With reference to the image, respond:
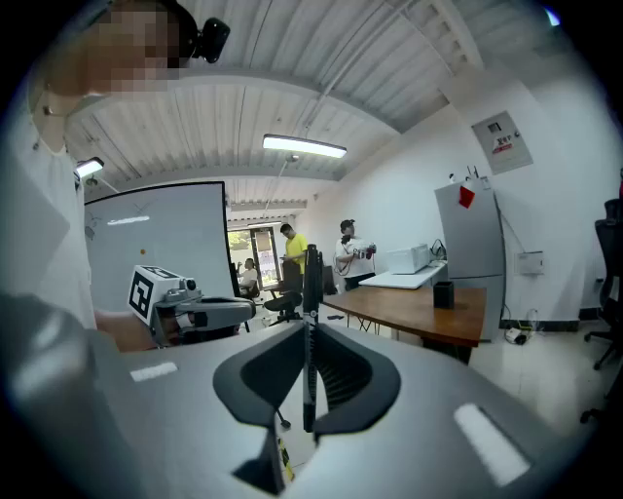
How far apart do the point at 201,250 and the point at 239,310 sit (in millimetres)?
873

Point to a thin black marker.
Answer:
(311,322)

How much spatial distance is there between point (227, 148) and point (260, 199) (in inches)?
85.72

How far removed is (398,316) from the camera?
651 millimetres

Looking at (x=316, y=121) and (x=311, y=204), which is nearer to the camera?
(x=316, y=121)

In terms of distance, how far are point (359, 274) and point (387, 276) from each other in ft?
1.969

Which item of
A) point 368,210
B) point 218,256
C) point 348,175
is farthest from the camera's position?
point 348,175

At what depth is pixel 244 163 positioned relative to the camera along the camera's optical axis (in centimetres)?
229.5

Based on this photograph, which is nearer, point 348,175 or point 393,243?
point 393,243

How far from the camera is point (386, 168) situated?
2.125 m

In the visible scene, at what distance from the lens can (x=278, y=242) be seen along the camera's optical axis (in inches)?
179.44

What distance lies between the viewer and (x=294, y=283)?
95.20 inches

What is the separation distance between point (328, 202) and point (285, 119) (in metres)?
2.345

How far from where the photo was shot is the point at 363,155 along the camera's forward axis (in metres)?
2.462

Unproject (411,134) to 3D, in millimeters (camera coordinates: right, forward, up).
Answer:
(1459, 1610, 1716)

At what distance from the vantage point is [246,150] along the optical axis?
199.5 centimetres

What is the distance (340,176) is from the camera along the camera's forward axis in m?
3.163

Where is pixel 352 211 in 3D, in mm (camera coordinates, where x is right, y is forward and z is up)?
(845, 3017, 816)
